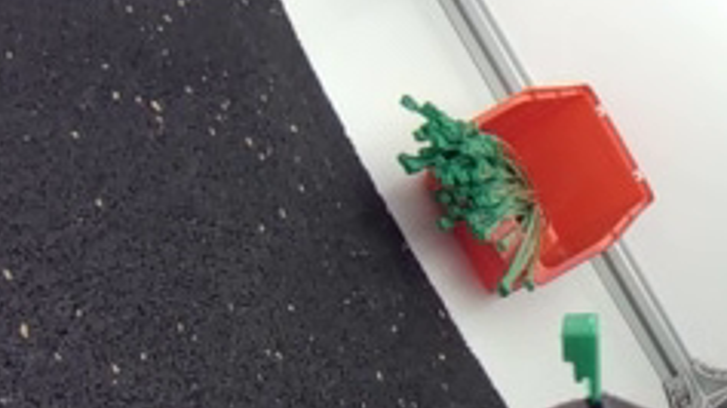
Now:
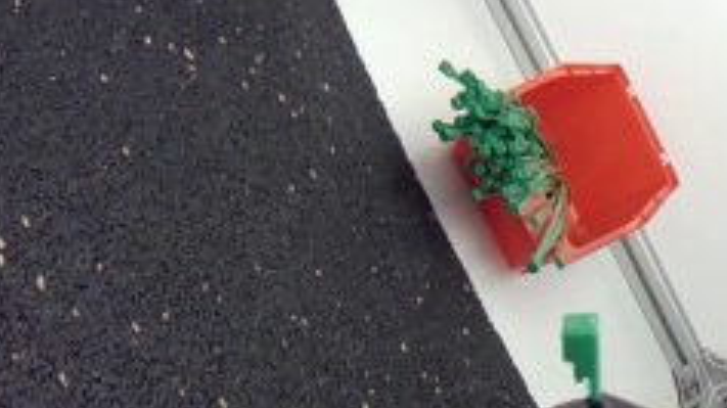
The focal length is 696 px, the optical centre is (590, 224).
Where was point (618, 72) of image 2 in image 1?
[586, 92]
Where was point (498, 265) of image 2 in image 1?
[474, 290]
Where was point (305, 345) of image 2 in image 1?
[280, 378]
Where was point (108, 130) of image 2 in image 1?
[82, 184]
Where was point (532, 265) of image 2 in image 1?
[503, 289]
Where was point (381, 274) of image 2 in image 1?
[355, 306]
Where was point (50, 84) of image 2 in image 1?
[24, 144]
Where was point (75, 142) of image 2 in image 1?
[50, 197]
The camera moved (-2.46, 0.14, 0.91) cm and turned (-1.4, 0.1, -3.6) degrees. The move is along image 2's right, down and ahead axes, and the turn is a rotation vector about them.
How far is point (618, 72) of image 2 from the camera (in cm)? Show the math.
Same point in image 1: (586, 92)
Lens distortion: small
With the camera's turn undone = (586, 92) rotated by (1.4, -0.1, 3.6) degrees = (594, 74)
Shift in x = 594 - 618 = -24 px
Pixels from centre = 594 - 590 = 4 px
Depth = (focal length * move right - pixels from centre * move ahead) / shift = (696 * (-2.46) - 4 * 0.91) / (-24) = (-1712.16 - 3.64) / (-24) = -1715.8 / (-24) = 71.5 cm
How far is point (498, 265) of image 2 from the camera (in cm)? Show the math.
Same point in image 1: (474, 290)
Lens distortion: small
With the camera's turn undone = (474, 290) rotated by (1.4, -0.1, 3.6) degrees = (470, 265)
Shift in x = 470 - 498 = -28 px
Pixels from centre = 470 - 590 = -120 px
Depth = (focal length * move right - pixels from centre * move ahead) / shift = (696 * (-2.46) - (-120) * 0.91) / (-28) = (-1712.16 - (-109.2)) / (-28) = -1602.96 / (-28) = 57.2 cm
